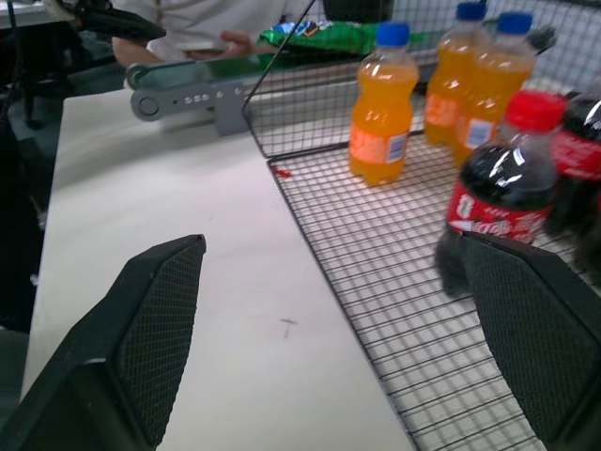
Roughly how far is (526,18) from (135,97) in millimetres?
422

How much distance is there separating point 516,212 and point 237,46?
2.365 ft

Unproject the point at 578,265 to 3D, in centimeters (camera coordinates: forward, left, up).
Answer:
(30.1, -23.4, -3.4)

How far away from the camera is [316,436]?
228 mm

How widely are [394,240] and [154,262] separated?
1.012 feet

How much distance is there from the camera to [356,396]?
0.247m

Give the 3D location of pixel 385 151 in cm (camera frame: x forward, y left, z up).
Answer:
(38.9, -9.4, 7.7)

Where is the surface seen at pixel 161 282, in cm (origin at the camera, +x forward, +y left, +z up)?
(7.4, 2.7, -1.2)

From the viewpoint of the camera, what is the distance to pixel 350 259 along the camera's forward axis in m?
0.340

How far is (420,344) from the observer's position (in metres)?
0.274

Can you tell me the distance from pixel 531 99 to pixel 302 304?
215 millimetres

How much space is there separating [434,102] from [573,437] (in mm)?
446

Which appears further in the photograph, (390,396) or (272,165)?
(272,165)

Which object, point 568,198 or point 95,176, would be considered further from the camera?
point 95,176

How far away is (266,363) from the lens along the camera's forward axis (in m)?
0.265

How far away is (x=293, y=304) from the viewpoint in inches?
11.94

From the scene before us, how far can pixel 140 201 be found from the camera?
41.4cm

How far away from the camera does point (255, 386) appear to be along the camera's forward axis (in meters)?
0.252

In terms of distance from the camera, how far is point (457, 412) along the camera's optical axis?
0.777 feet

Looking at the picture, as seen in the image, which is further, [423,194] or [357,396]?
[423,194]

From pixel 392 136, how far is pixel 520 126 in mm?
162
